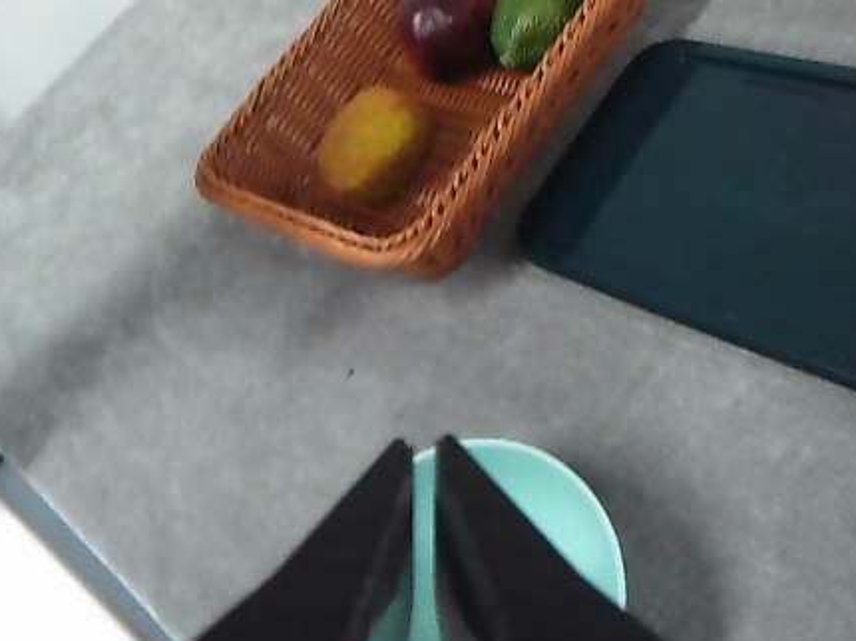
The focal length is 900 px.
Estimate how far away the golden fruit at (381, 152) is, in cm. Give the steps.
Physical size ≈ 6.0 cm
Edge pixels: (324, 129), (419, 167)
Size in pixels = √((419 - 324)² + (167 - 129)²) = 102 px
Distance = focal length × physical size / size in pixels = 900 × 6.0 / 102 = 52.9 cm
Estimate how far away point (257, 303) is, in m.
0.54
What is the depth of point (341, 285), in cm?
51.8
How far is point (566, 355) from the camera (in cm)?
43.1
